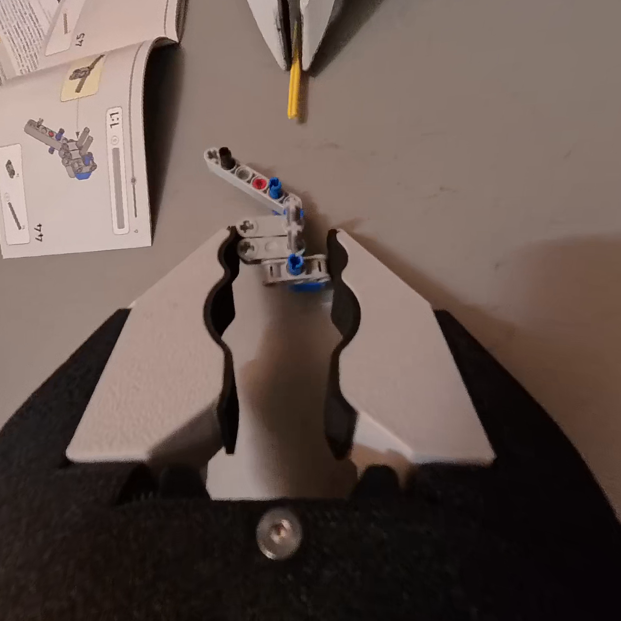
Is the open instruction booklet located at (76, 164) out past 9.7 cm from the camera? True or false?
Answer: True.
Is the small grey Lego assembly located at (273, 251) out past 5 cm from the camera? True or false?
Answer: True.
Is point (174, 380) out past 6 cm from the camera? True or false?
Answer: True.
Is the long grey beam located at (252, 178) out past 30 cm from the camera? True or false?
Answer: False.
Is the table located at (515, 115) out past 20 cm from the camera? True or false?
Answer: False.
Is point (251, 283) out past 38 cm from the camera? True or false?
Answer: False.
